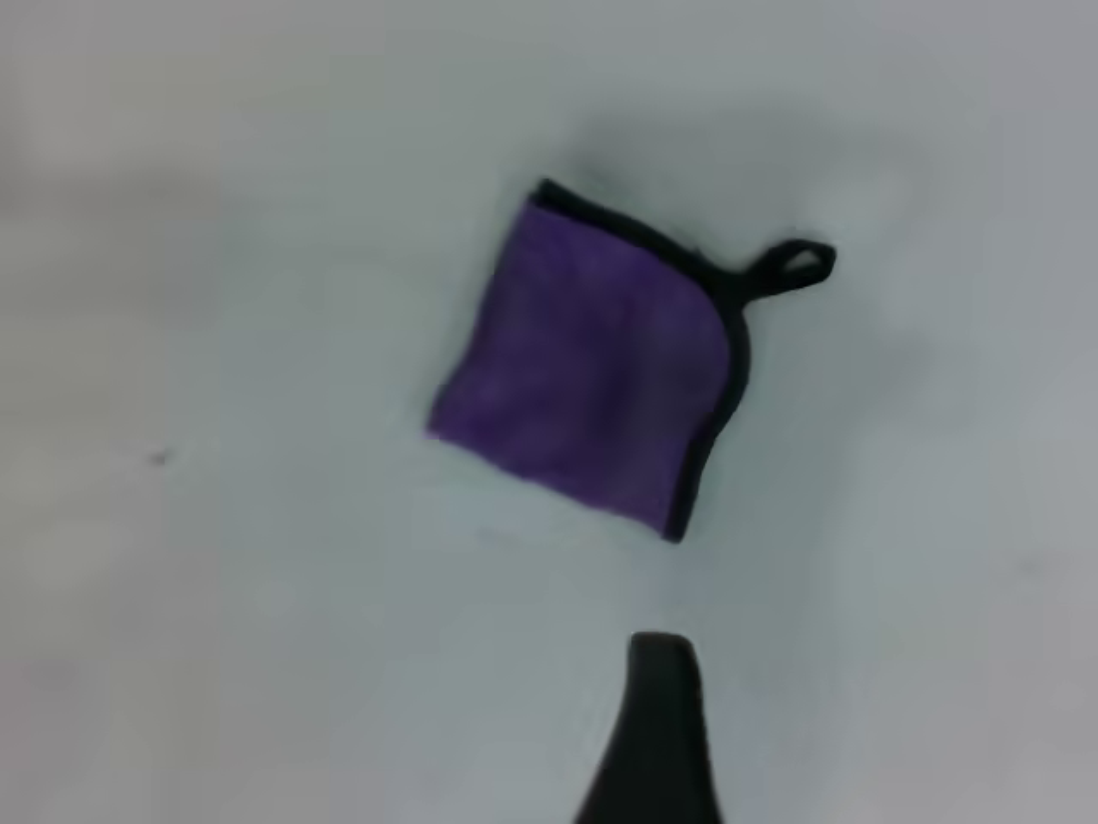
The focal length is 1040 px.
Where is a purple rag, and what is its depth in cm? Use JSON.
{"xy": [596, 385], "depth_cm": 42.8}
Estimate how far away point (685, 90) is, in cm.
41.0
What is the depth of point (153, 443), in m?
0.44
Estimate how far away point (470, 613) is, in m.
0.45
